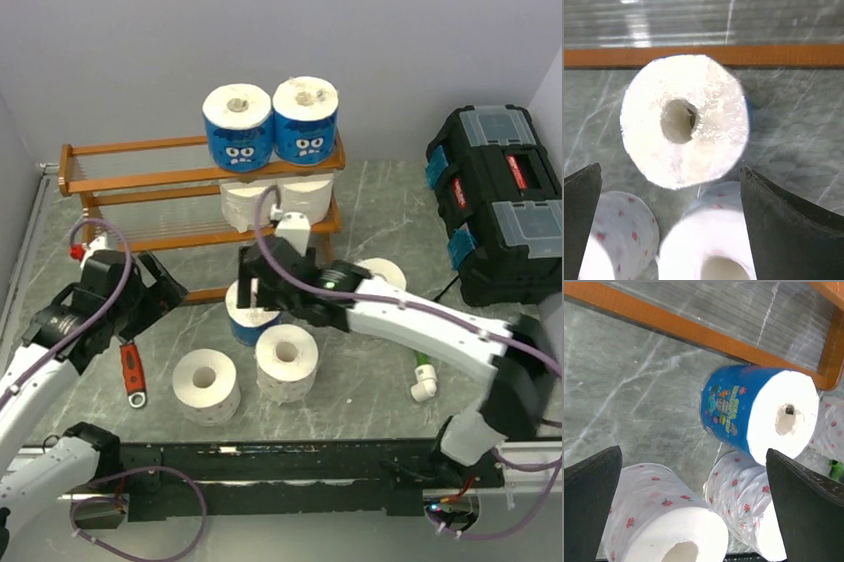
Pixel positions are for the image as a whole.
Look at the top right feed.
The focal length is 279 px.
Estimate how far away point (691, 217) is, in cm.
21.3
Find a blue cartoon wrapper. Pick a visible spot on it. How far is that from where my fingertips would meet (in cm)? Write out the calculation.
Where the fingertips would meet: pixel (668, 171), depth ~ 14.9 cm
Blue cartoon wrapper: pixel (684, 120), depth ~ 22.8 cm
Ahead = object depth - fingertip depth = 22.8 - 14.9 = 7.9 cm
Right of the fingertips ~ 1.0 cm
Down from the fingertips ~ -3.2 cm
Total distance = sqrt(ahead**2 + right**2 + down**2) = sqrt(7.9**2 + 1.0**2 + (-3.2)**2) = 8.6 cm
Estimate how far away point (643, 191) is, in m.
0.349
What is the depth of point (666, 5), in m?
0.330
